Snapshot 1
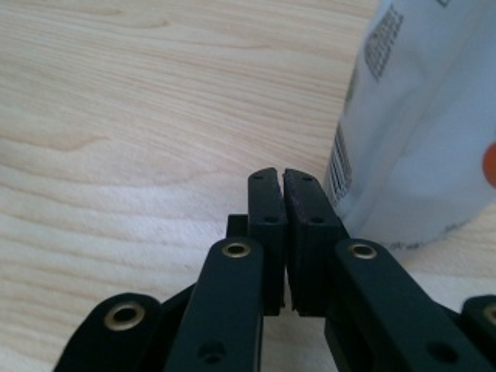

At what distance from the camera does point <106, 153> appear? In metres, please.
That's 0.148 metres.

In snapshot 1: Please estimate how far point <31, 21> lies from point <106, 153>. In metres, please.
0.123 metres or so.

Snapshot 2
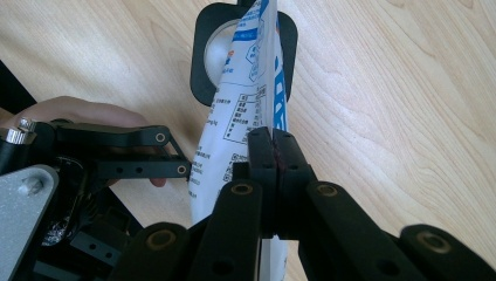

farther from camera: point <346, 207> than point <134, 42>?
no

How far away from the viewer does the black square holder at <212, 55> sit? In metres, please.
Its depth is about 0.181 metres.

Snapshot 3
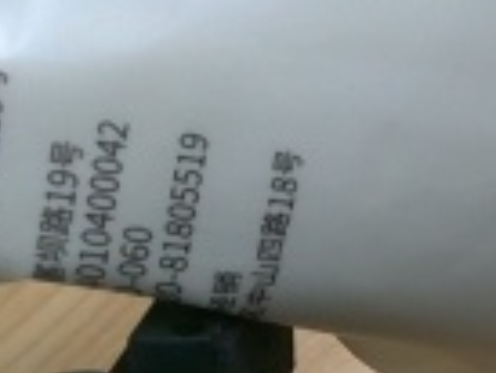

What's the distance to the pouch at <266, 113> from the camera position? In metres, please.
It's about 0.058 metres away.

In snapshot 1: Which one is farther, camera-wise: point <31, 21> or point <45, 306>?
The more distant is point <31, 21>.

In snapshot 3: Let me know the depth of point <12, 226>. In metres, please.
About 0.061 metres.

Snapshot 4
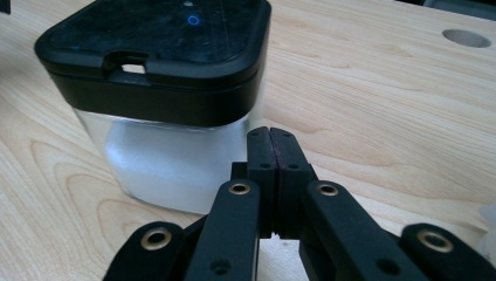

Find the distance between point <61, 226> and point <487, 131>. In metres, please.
approx 0.280 metres

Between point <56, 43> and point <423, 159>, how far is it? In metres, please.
0.202 metres

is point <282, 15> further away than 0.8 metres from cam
no

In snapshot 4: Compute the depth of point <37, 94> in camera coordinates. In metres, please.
Around 0.203 metres.

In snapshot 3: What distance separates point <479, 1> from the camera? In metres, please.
Point <479, 1> sits about 0.058 metres away.

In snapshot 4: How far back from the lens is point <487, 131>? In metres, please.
0.185 metres from the camera.

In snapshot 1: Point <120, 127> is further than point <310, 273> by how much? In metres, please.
Estimated 0.080 metres.

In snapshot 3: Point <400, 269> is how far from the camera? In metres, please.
Somewhere near 0.063 metres.

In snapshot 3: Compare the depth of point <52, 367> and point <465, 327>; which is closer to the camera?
Point <465, 327> is closest.

